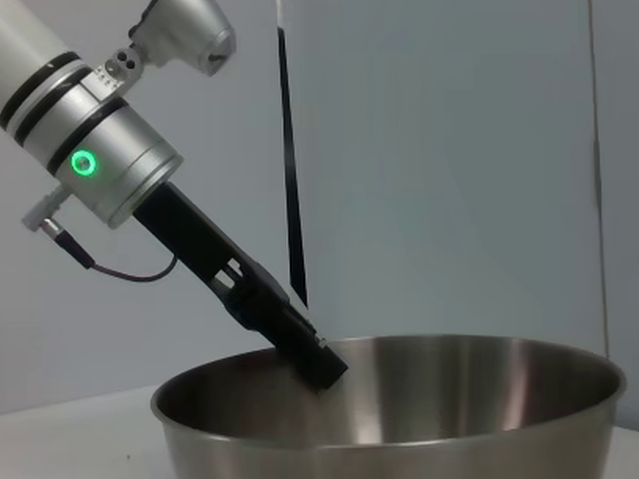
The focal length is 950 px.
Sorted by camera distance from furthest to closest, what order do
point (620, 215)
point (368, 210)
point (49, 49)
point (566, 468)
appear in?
point (368, 210) → point (620, 215) → point (49, 49) → point (566, 468)

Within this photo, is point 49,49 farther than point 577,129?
No

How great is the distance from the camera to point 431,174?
0.810 meters

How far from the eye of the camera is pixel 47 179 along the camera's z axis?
890 millimetres

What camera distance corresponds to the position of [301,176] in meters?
0.988

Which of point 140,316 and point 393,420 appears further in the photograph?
point 140,316

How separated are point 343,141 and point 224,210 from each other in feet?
0.493

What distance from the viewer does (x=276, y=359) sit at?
565mm

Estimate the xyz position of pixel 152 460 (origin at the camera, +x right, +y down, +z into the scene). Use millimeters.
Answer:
(-121, 162, 701)

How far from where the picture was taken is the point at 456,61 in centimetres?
76.6

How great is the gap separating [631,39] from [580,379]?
0.250 m

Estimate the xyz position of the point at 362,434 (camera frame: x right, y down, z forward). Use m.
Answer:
(0.026, 0.117, 0.571)

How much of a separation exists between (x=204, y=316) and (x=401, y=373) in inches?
17.06

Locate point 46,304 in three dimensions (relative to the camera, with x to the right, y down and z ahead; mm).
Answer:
(-253, 60, 895)

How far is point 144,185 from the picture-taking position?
0.507 metres

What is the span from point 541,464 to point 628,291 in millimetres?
301

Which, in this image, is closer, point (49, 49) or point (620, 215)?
point (49, 49)

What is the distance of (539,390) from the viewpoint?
1.718ft

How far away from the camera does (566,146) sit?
0.680m

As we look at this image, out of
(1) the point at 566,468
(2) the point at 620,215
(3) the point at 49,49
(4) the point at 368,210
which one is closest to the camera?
(1) the point at 566,468

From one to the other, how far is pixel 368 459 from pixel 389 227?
1.687 ft

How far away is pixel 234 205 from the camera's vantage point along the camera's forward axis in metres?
0.982

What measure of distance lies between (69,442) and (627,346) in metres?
0.438
